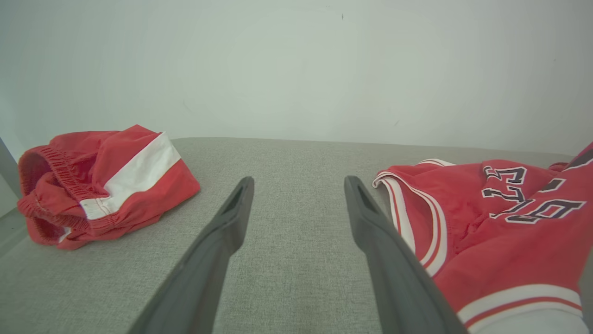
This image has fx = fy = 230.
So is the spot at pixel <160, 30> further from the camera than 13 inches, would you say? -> Yes.
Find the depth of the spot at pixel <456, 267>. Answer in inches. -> Maybe 7.1 inches.
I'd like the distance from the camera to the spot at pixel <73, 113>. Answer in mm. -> Depth: 641 millimetres.
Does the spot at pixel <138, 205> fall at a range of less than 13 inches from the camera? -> Yes.
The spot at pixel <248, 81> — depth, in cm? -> About 59.7 centimetres.
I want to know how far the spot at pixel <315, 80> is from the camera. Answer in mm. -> 593 millimetres.
